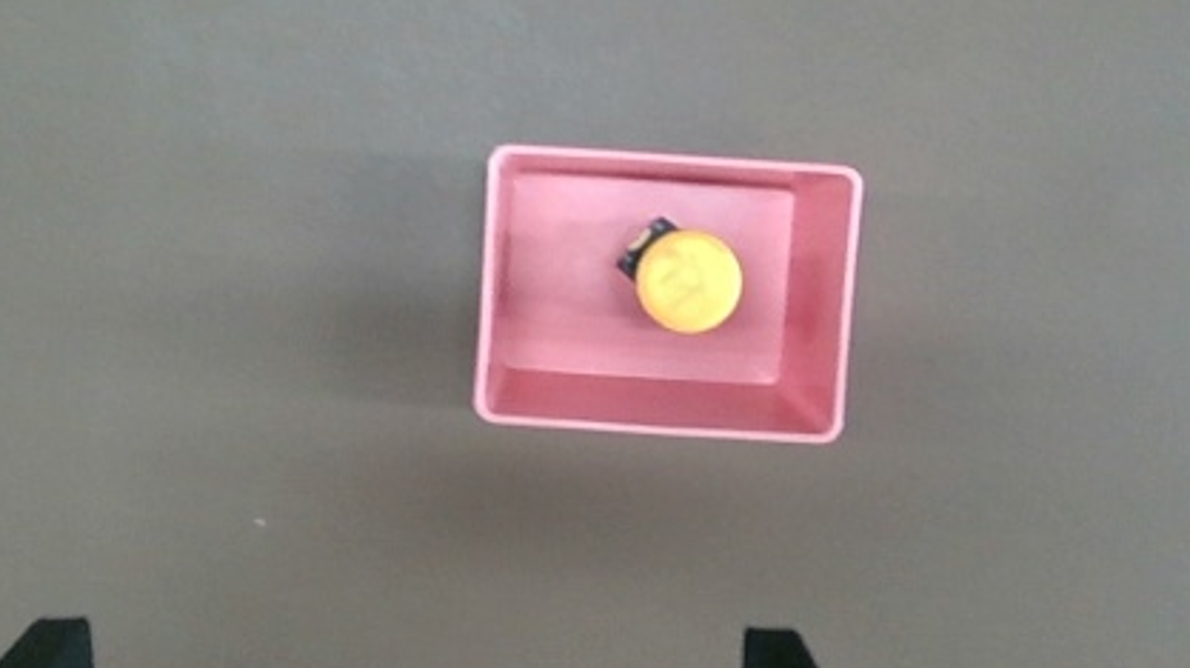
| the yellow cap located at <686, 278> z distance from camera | 0.411 m |
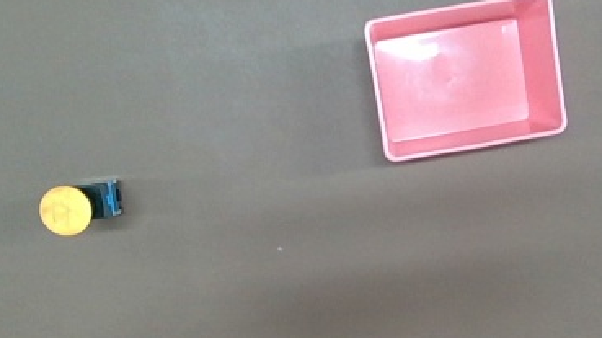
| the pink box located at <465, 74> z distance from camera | 0.549 m |
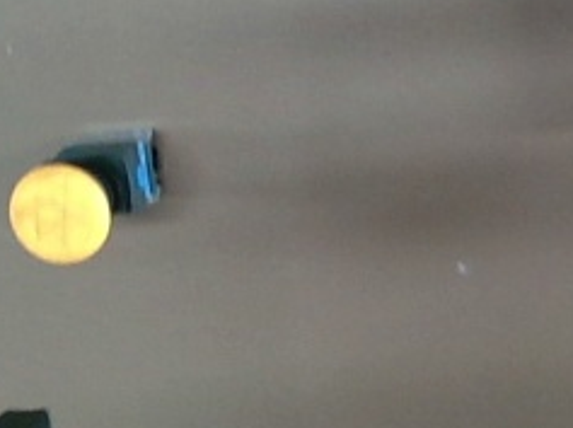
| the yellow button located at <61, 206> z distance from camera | 0.354 m |
